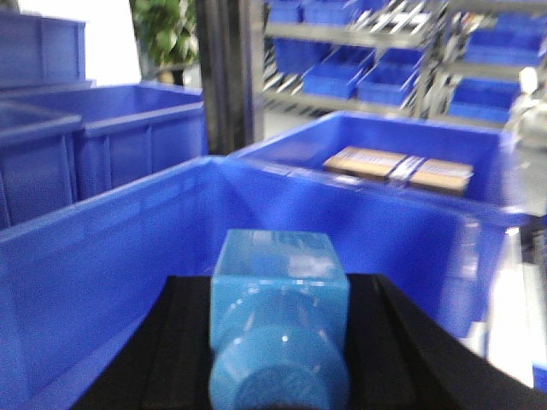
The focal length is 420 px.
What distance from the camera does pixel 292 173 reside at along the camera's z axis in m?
0.509

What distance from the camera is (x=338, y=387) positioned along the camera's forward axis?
0.085 metres

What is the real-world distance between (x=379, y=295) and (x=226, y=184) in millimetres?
455

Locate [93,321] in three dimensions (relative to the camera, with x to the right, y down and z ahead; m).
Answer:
(-0.177, 0.128, 0.422)

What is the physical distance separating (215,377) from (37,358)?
0.363 meters

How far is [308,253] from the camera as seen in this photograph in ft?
0.350

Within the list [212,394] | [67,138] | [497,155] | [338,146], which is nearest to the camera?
[212,394]

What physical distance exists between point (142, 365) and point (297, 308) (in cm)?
3.3

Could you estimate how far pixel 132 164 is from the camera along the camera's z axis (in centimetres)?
75.5

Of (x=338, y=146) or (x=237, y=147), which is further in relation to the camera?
(x=338, y=146)

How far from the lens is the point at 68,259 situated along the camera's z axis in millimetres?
378

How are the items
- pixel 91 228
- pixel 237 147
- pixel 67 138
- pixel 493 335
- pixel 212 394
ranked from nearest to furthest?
pixel 212 394 < pixel 91 228 < pixel 493 335 < pixel 67 138 < pixel 237 147

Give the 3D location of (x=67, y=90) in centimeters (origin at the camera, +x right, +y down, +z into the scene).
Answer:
(-44.8, -22.4, 92.9)

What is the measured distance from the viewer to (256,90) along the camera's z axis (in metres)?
0.824

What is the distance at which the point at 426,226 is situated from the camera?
445 millimetres

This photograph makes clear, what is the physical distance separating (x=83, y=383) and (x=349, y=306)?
0.389m

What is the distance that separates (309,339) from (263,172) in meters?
0.438

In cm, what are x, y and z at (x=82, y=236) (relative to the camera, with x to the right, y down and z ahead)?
(-17.2, 3.9, 38.6)

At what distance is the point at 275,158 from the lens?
690 mm

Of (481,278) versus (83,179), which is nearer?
(481,278)

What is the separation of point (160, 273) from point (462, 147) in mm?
649

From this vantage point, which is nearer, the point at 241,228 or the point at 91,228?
the point at 91,228

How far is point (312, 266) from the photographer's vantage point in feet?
0.327
